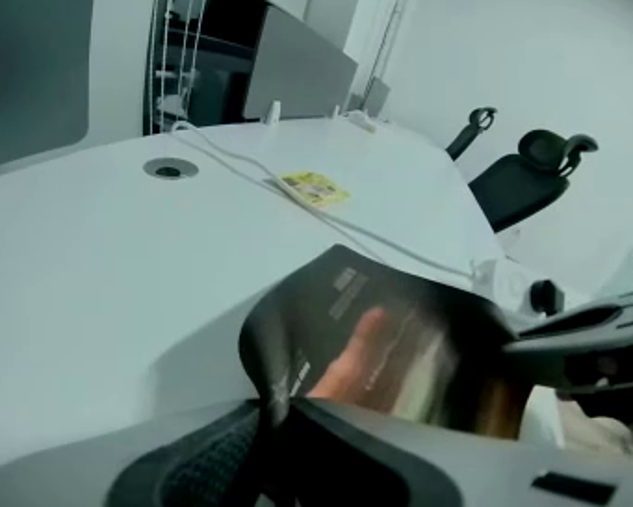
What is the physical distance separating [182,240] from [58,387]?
0.141 metres

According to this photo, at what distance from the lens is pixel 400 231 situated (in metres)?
0.365

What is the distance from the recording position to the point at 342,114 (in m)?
1.298

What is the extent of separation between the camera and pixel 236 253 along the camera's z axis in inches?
8.65

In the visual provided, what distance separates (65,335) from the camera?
11.2cm

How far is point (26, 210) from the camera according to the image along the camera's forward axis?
0.528 feet

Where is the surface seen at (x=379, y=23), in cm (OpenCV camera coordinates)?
(45.6, -147.4, 150.1)

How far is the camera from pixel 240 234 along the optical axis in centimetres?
24.1

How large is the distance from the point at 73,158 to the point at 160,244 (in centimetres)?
20.4

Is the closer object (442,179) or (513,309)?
(513,309)

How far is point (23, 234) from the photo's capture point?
0.470ft

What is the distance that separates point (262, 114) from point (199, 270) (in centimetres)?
54.8

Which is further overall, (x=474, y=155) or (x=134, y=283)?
(x=474, y=155)

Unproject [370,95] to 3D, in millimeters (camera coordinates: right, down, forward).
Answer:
(342, -936, 1541)

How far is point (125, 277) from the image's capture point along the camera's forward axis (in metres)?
0.159

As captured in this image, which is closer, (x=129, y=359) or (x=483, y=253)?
(x=129, y=359)

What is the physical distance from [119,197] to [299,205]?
19.8cm
